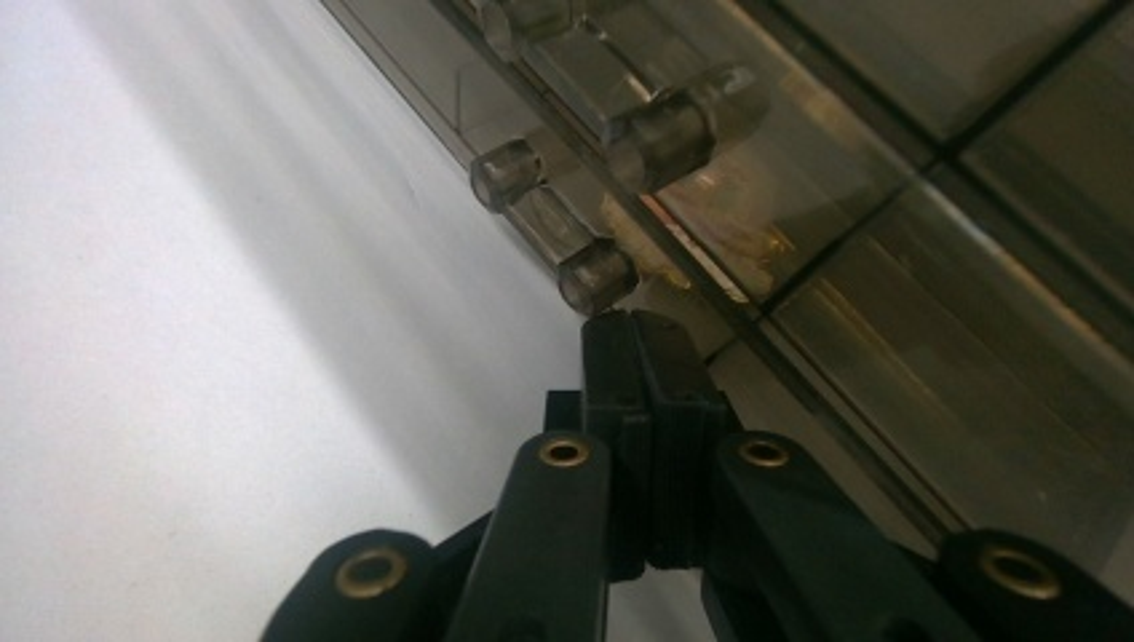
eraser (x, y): eraser not visible
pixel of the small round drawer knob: 597,276
